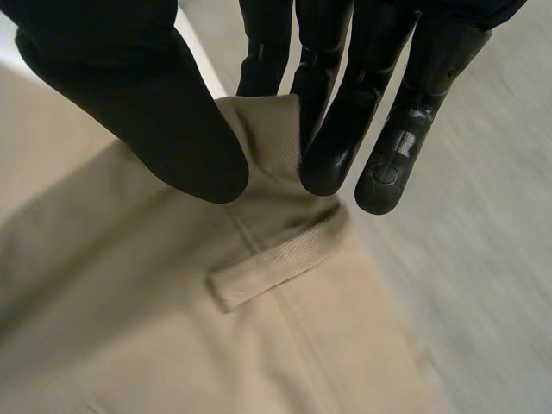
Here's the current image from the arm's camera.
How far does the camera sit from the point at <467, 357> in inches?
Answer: 20.7 in
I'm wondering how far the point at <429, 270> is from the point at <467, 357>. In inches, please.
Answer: 5.6 in
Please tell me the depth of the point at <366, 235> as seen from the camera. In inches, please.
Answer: 24.2 in
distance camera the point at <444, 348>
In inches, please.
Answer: 21.3 in
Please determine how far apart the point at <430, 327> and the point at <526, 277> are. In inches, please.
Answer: 6.3 in
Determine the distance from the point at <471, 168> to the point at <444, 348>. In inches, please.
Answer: 11.6 in
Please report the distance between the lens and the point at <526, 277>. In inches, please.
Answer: 19.7 in
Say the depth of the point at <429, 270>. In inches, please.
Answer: 22.1 in
